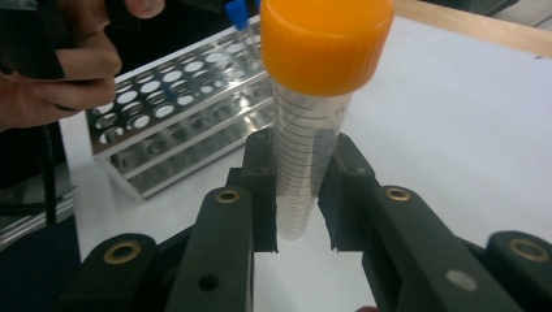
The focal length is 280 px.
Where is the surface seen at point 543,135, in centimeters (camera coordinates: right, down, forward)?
(23.1, -1.8, 24.2)

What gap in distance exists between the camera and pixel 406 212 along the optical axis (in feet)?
0.22

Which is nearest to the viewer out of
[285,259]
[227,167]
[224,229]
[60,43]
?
[224,229]

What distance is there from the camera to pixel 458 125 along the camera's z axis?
10.45 inches

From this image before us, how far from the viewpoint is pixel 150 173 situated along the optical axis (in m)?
0.27

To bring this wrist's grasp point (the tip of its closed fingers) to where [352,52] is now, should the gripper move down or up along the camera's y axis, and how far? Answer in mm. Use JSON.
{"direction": "up", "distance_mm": 25}

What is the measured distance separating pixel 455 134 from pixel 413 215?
23.7cm

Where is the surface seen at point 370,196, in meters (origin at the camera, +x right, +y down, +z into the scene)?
(0.027, 0.011, 0.079)

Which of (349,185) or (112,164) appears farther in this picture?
(112,164)

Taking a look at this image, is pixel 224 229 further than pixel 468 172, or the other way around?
pixel 468 172

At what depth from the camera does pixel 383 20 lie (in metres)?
0.04

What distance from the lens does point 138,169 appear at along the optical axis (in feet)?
0.81

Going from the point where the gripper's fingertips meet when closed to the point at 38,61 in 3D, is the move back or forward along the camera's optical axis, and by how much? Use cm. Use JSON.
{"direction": "forward", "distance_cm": 3.7}

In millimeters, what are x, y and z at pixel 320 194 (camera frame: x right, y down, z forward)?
(16, 13, 96)

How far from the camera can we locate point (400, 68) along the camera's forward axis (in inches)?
13.39

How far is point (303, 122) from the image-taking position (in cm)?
6.5

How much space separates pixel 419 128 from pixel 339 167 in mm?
229

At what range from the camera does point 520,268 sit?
0.05 meters

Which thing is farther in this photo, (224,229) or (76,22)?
(76,22)

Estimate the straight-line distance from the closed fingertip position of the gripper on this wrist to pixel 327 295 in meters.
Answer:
0.12

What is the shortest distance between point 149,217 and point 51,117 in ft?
0.37

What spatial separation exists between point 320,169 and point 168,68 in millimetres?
262

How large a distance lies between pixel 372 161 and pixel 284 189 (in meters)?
0.18

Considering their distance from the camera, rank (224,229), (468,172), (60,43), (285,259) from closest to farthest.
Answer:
(224,229), (60,43), (285,259), (468,172)

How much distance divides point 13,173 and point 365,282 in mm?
1650

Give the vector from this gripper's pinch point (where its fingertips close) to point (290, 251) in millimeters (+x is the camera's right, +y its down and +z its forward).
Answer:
(3, 64, 102)

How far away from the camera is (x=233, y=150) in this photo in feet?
0.98
